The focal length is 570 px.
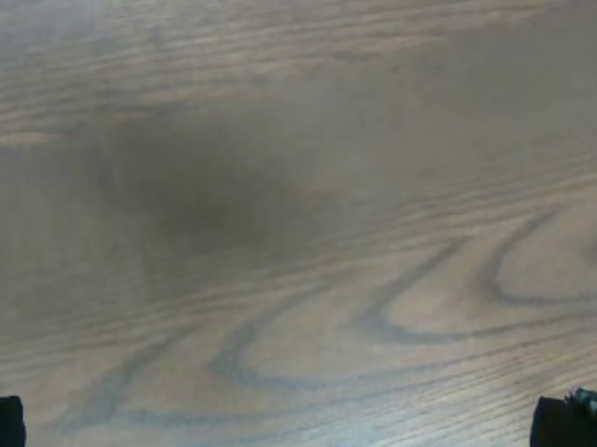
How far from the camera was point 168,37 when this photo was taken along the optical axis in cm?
49.9

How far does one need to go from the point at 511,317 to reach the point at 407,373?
9.2 centimetres

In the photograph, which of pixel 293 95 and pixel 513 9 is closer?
pixel 293 95

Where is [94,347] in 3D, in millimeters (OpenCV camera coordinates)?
(-148, 90, 409)

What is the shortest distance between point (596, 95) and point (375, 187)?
0.219 m

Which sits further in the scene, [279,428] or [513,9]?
[513,9]

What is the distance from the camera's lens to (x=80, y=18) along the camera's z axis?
1.643 ft

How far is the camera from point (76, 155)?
457 mm

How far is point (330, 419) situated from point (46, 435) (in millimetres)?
197

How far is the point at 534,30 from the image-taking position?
0.525m

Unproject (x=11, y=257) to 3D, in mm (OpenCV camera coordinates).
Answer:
(-218, 26, 427)

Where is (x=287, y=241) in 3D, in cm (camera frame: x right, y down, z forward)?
(-0.9, 1.4, 44.5)

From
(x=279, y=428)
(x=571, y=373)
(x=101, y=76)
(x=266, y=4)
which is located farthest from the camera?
(x=266, y=4)

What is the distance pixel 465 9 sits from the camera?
0.528 metres

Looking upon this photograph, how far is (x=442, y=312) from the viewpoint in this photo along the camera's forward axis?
434 millimetres

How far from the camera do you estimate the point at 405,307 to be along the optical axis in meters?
0.434

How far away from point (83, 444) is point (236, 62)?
32.5cm

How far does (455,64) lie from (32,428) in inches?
17.51

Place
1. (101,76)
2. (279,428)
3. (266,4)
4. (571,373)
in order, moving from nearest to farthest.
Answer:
(279,428), (571,373), (101,76), (266,4)

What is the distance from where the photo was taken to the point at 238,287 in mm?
431

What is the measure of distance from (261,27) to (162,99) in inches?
4.39

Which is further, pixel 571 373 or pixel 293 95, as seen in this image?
pixel 293 95

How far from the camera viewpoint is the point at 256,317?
424 mm
